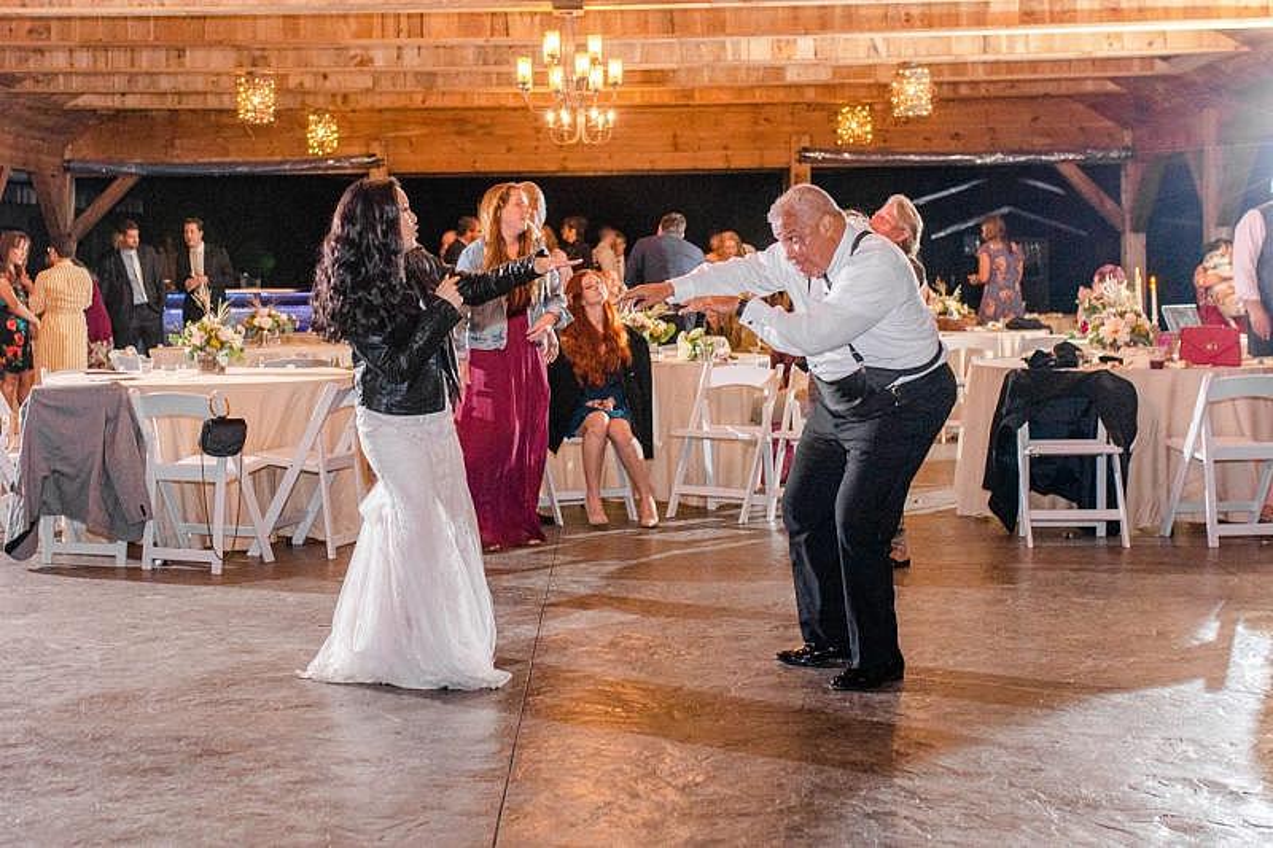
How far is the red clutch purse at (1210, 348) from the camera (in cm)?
795.3
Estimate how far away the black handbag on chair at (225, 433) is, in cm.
686.7
